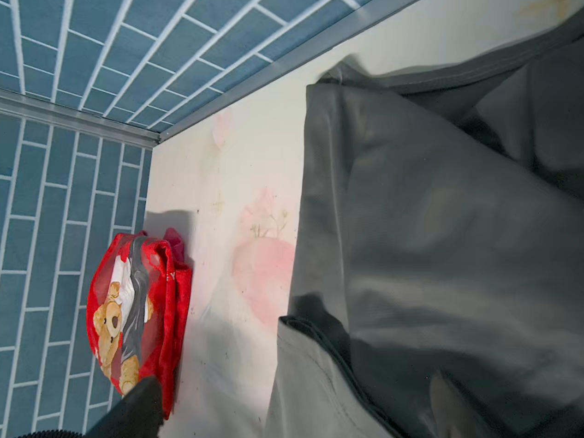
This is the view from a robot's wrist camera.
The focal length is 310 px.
Distance of the grey cloth at <445, 261> from the gripper fingertips? Tell me briefly. Answer: The grey cloth at <445, 261> lies roughly 9.4 cm from the fingertips.
